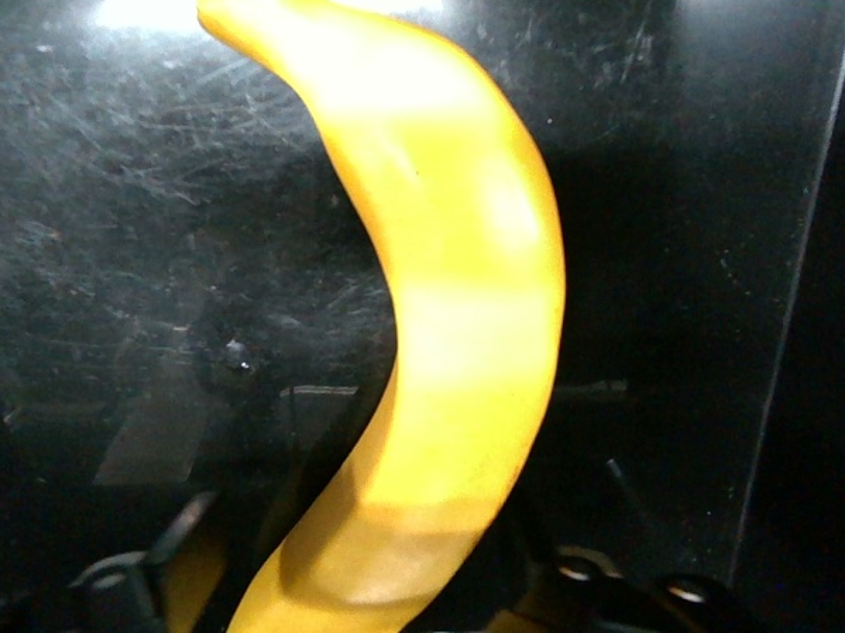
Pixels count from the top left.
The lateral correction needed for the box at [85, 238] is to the left.
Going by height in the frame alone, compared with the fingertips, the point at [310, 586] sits lower.
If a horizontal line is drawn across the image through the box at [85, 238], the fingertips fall below it.
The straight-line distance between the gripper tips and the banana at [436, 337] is 8.1cm.
